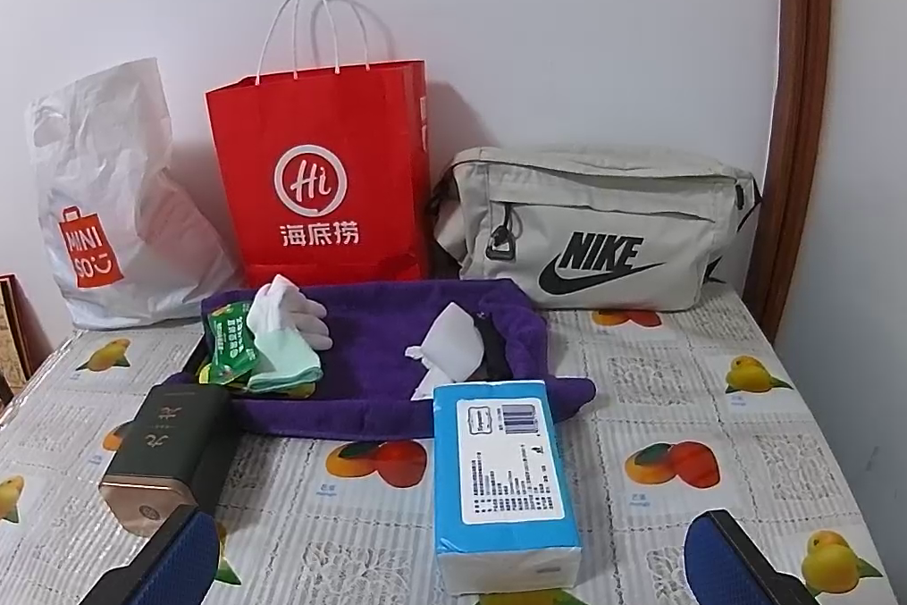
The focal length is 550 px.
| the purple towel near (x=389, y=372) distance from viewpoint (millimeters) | 538 |
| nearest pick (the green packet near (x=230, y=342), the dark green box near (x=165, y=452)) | dark green box |
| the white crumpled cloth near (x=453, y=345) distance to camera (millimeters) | 494 |
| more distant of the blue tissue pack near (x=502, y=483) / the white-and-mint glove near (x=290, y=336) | white-and-mint glove |
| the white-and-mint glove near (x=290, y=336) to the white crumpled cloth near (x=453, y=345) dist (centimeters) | 15.3 |
